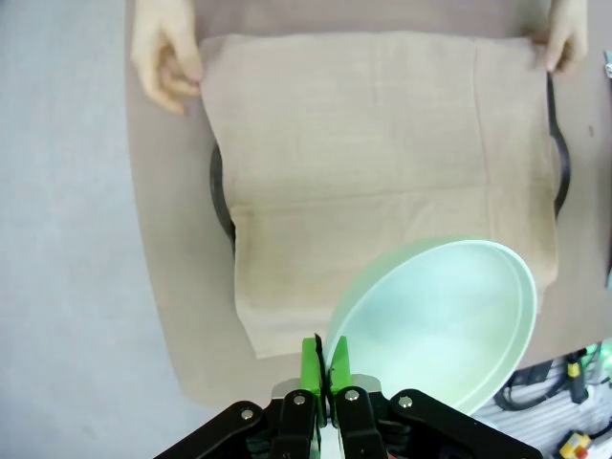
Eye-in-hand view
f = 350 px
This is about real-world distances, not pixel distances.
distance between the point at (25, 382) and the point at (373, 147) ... 152.2 centimeters.
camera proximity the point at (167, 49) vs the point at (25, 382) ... The point at (167, 49).
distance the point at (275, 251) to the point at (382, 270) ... 25.1 centimeters.
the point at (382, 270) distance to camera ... 13.8 centimeters.
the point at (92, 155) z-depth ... 77.3 centimeters.
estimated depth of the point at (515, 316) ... 15.9 centimeters.
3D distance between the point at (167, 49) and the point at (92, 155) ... 64.1 centimeters.
